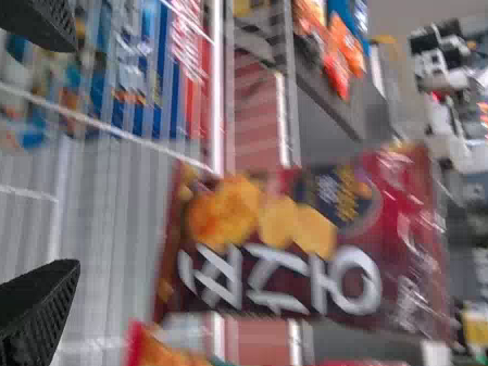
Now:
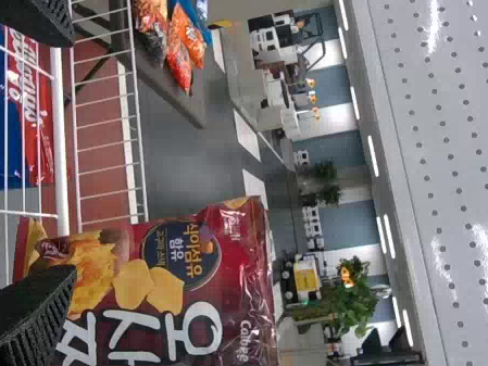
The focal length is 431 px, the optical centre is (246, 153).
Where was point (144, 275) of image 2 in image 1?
[291, 213]
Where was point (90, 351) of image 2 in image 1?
[233, 289]
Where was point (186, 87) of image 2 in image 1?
[343, 95]
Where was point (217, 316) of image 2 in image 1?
[374, 268]
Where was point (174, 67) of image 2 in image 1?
[331, 74]
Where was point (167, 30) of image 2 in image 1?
[325, 38]
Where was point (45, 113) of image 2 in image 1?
[205, 75]
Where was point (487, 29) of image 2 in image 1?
out of view
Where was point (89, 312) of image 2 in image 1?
[232, 245]
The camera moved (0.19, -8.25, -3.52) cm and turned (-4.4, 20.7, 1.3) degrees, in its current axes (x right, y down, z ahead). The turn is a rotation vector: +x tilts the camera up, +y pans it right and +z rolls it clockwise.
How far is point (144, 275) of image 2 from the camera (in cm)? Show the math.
In image 1: (291, 213)
Lens distortion: small
With the camera's turn undone = (291, 213) rotated by (4.4, -20.7, -1.3) degrees = (134, 181)
Disparity in y = 181 - 275 = -94 px
Pixels from centre = 181 - 153 = 28 px
Depth = (focal length · move down - pixels from centre · move ahead) / disparity = (431 · (-8.25) - 28 · (-3.52)) / (-94) = (-3555.75 - (-98.56)) / (-94) = -3457.19 / (-94) = 36.8 cm
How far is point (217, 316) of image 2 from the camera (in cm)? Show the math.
In image 1: (374, 268)
Lens distortion: small
With the camera's turn undone = (374, 268) rotated by (4.4, -20.7, -1.3) degrees = (216, 228)
Disparity in y = 228 - 316 = -88 px
Pixels from centre = 228 - 153 = 75 px
Depth = (focal length · move down - pixels from centre · move ahead) / disparity = (431 · (-8.25) - 75 · (-3.52)) / (-88) = (-3555.75 - (-264)) / (-88) = -3291.75 / (-88) = 37.4 cm
